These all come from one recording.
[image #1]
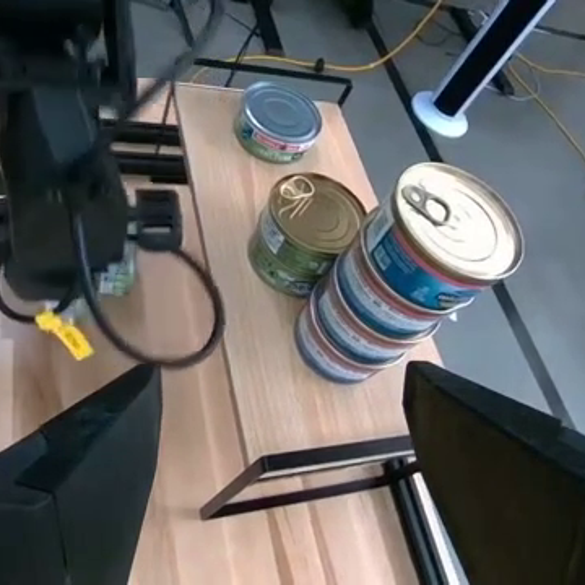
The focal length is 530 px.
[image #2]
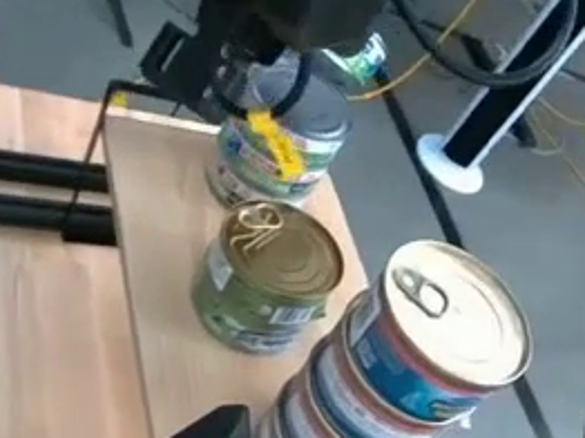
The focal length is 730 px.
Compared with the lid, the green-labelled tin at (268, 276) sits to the left in the photo.
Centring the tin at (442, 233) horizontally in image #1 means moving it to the left.
